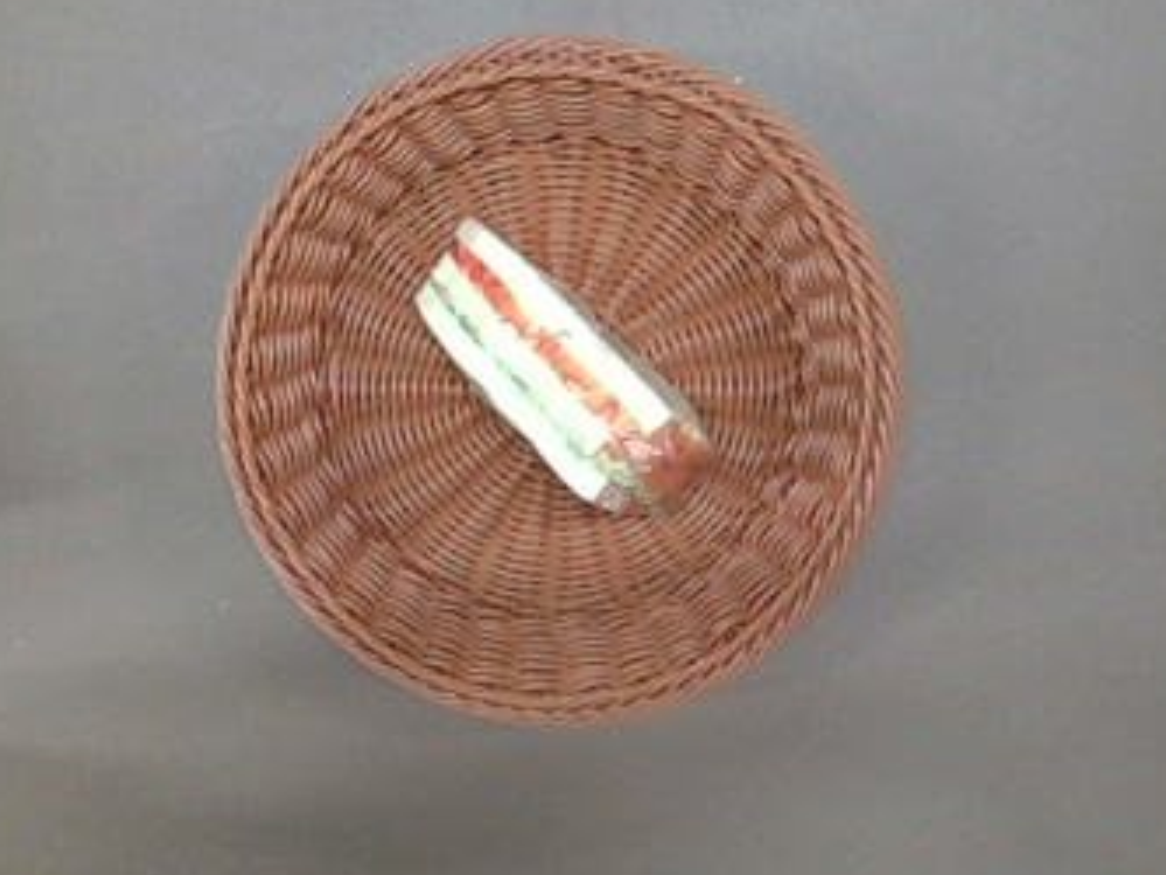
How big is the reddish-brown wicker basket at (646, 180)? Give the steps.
Physical span ≈ 29.2 cm
Edges: (560, 40), (560, 722)
Apparent span = 722 − 40 = 682 px
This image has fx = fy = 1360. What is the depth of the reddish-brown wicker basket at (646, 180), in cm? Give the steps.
Depth = focal length × physical span ÷ apparent span = 1360 × 29.2 ÷ 682 = 58.2 cm
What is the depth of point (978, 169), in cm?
61.6
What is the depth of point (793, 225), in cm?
58.3
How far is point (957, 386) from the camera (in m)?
0.635
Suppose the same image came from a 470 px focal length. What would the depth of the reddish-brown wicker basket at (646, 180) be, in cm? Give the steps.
Depth = focal length × physical span ÷ apparent span = 470 × 29.2 ÷ 682 = 20.1 cm
